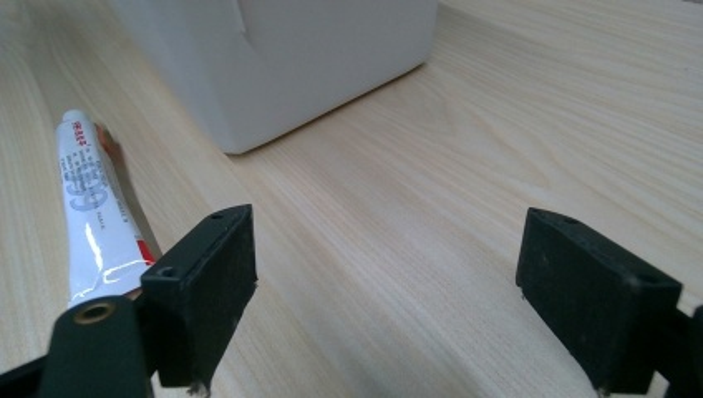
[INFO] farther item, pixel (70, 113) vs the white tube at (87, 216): pixel (70, 113)
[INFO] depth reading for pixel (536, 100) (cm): 22.4
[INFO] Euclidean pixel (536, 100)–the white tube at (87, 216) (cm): 25.3
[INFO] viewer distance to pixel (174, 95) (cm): 24.4
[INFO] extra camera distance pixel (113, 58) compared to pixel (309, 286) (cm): 12.8
